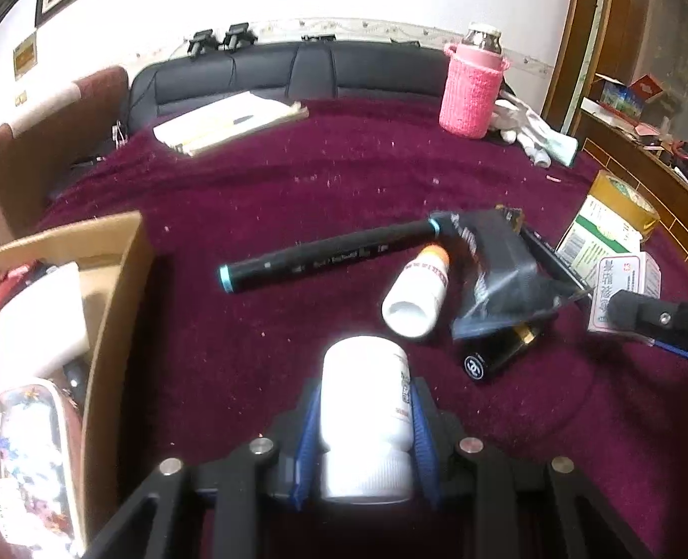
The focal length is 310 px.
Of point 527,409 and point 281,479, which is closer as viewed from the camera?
point 281,479

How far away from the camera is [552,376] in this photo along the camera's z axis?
141 mm

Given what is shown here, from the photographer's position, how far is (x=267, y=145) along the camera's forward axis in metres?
0.330

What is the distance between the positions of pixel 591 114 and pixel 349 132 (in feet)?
4.083

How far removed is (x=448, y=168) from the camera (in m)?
0.312

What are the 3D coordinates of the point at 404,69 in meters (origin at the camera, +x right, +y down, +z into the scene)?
(0.241, -0.932, 1.113)

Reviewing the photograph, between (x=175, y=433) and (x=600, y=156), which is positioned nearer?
(x=175, y=433)

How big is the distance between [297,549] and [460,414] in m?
0.095

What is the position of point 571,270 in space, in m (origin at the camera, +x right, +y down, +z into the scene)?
(0.171, -0.011, 0.187)

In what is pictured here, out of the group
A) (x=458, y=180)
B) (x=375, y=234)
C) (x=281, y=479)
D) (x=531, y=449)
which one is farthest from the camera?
(x=458, y=180)

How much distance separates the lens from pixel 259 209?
0.235 m

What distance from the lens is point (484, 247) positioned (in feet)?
0.496

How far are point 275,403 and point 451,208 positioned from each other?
0.692ft

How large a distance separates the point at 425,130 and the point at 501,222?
307 mm

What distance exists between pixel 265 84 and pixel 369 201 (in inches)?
46.72

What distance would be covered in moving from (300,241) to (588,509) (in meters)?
0.205

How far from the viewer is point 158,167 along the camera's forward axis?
0.298 m

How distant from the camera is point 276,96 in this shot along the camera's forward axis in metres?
1.123

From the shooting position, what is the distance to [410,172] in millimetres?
295

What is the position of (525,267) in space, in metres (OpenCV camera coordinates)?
(0.082, -0.007, 0.122)

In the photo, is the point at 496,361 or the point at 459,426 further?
the point at 496,361

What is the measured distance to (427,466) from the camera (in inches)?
2.75

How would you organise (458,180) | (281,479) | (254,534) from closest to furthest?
(254,534)
(281,479)
(458,180)
